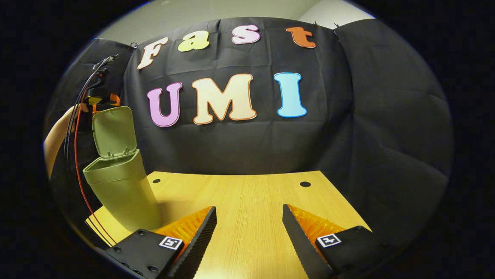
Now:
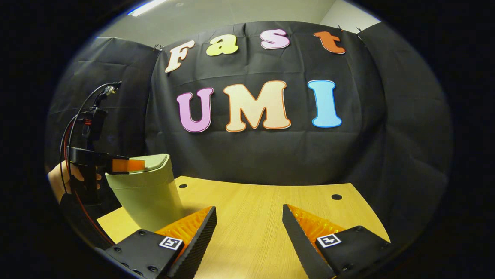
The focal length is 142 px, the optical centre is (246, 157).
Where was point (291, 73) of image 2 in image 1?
[259, 66]
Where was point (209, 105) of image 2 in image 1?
[177, 99]
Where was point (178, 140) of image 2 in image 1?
[148, 135]
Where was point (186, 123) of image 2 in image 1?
[156, 118]
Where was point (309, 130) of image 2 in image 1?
[274, 120]
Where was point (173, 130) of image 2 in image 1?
[143, 126]
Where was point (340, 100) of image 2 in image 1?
[305, 91]
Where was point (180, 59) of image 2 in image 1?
[152, 56]
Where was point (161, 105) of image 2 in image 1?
[132, 101]
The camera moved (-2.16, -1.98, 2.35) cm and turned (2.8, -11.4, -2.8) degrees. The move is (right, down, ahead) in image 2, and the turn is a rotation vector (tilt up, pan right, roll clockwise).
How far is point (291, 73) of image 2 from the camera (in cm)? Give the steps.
Same point in image 1: (259, 66)
Lens distortion: too large to triangulate
Depth ≈ 61.9 cm
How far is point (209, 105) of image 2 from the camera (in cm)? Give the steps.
Same point in image 1: (177, 99)
Lens distortion: too large to triangulate
Depth ≈ 76.6 cm
